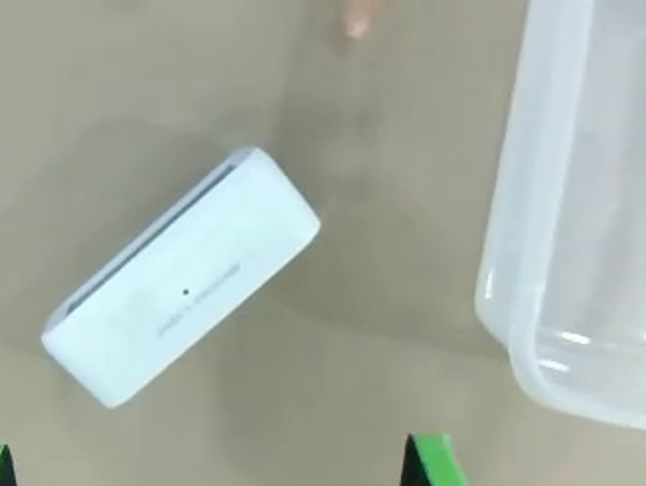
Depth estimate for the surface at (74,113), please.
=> Close to 359 mm.
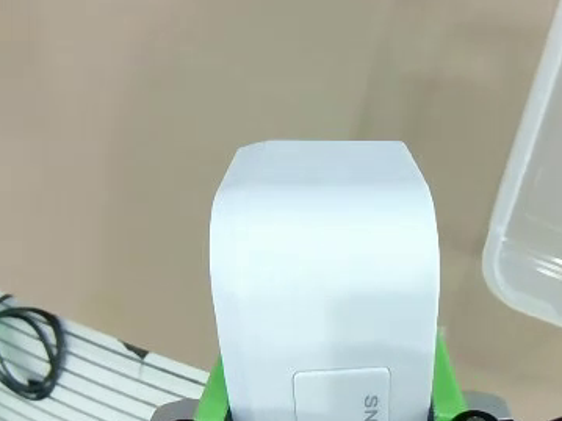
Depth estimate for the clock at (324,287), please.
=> Close to 106 mm.
